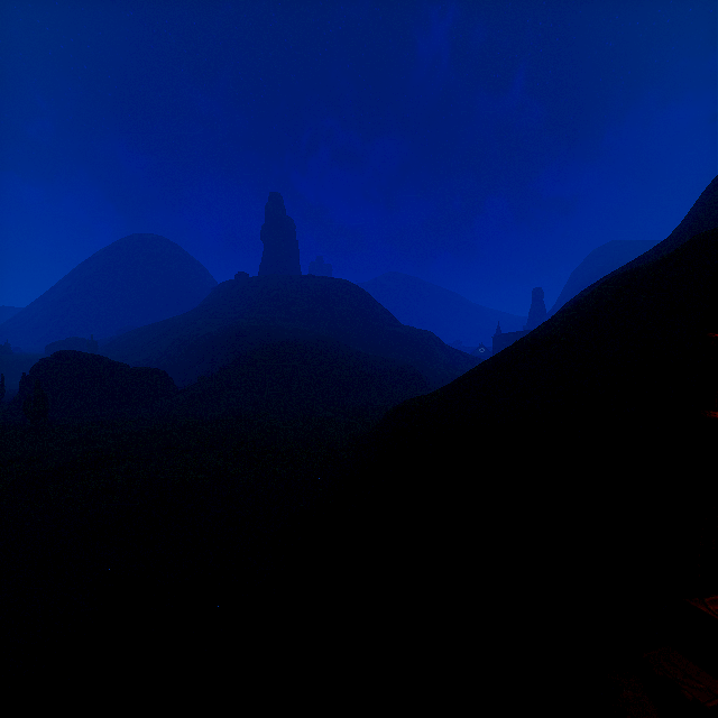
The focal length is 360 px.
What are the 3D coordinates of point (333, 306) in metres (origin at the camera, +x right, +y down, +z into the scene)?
(-5.31, -10.97, 75.50)

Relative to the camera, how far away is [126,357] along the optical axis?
206 feet

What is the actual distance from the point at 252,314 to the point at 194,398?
116ft

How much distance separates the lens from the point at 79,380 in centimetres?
2955

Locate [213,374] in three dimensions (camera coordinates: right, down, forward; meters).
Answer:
(-16.04, 1.67, 39.62)

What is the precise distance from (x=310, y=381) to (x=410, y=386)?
13.9 m

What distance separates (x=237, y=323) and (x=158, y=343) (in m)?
17.2

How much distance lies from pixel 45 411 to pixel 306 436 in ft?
51.6

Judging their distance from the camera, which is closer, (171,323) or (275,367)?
(275,367)

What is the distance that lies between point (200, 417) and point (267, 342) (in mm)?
21406

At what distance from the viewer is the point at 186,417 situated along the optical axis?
25672 millimetres

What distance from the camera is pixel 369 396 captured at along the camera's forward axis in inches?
1508

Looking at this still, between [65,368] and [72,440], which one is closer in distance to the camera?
[72,440]

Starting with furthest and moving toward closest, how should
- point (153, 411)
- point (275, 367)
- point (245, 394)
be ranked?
point (275, 367)
point (245, 394)
point (153, 411)

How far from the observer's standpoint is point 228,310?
2995 inches

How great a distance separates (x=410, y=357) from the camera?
62688 mm

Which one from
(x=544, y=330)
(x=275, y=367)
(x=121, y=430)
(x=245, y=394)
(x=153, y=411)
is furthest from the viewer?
(x=275, y=367)

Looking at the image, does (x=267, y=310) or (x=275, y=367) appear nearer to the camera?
(x=275, y=367)

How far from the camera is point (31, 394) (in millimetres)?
28656

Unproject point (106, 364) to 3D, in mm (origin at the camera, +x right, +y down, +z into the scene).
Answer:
(-22385, 447, 31766)

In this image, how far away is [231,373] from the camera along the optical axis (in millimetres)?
36812

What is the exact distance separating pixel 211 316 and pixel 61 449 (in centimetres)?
5822

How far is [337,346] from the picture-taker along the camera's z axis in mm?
51406
